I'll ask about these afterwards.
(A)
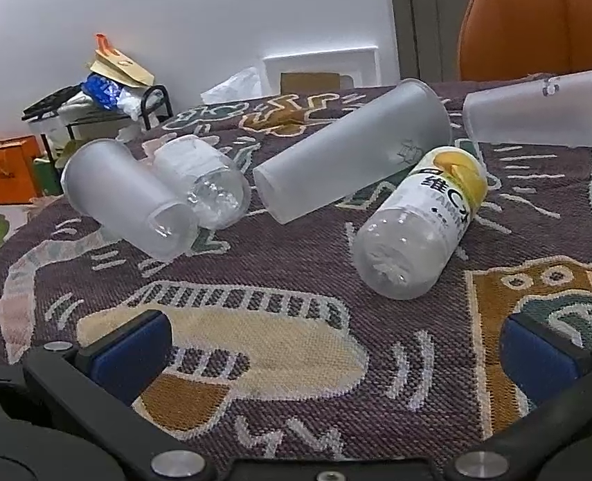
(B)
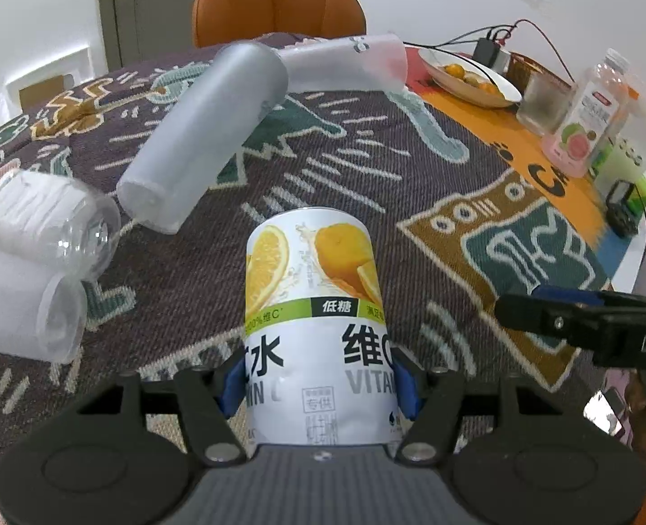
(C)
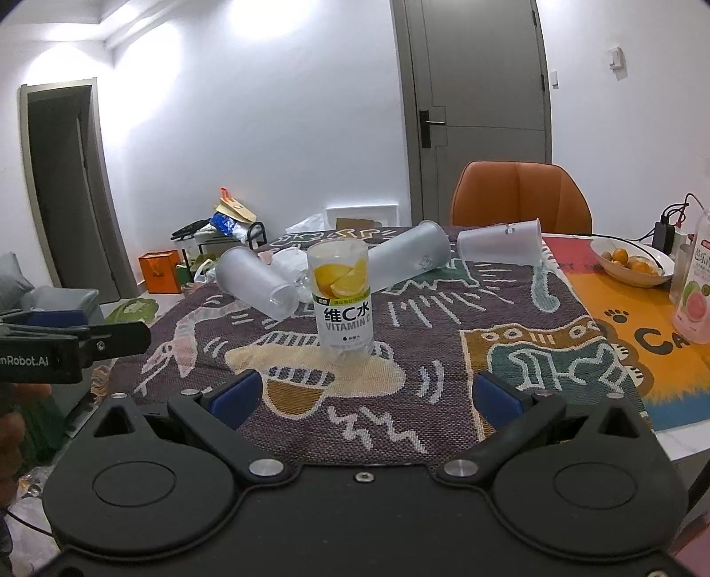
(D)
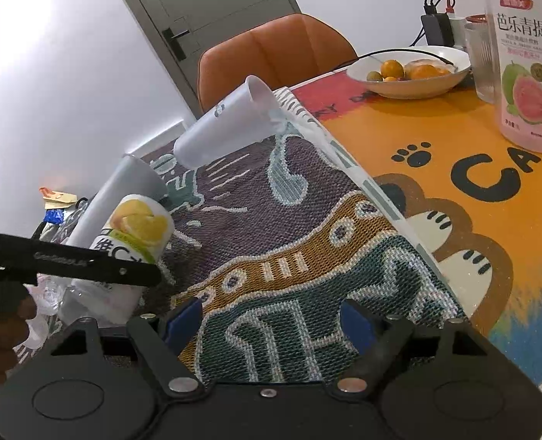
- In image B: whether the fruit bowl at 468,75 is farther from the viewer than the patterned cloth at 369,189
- Yes.
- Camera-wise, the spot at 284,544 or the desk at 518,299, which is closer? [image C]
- Going with the spot at 284,544.
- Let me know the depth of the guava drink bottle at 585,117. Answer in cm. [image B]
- I'd estimate 32.9 cm.
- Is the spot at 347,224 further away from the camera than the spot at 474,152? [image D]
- No.
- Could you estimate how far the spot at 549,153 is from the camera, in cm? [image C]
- Looks like 160.7 cm.
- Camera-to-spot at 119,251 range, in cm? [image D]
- It's roughly 20.3 cm from the lens.
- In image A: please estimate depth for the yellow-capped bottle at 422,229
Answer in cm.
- Looks like 31.8 cm.
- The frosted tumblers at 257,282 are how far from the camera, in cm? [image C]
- 46.5 cm or so.
